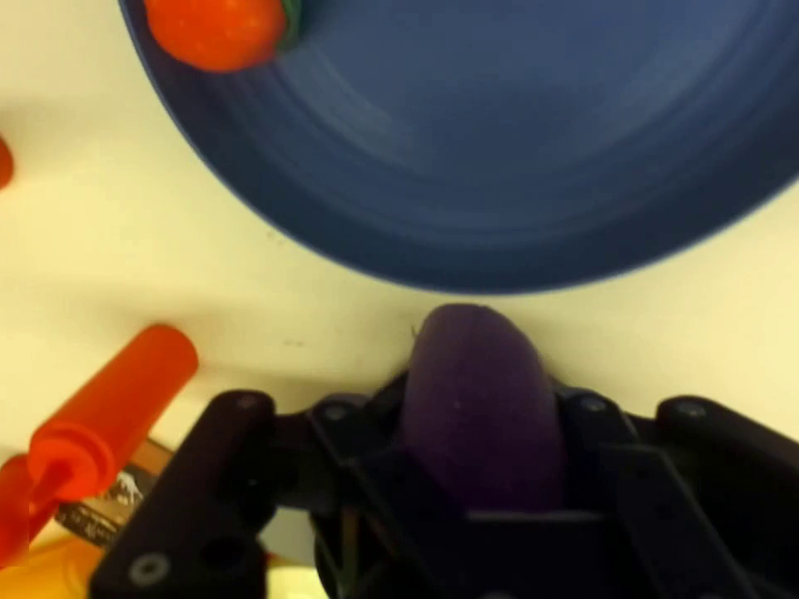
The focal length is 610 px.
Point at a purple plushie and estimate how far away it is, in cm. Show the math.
Position in the image: (480, 390)
Edges: (403, 406), (555, 408)
Apparent size = √((555 − 403)² + (408 − 406)²) = 152 px
Real size ≈ 3.1 cm
Distance = focal length × real size ÷ apparent size = 610 × 3.1 ÷ 152 = 12.4 cm
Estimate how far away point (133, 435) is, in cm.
24.5
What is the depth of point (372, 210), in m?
0.240
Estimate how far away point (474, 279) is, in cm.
22.5
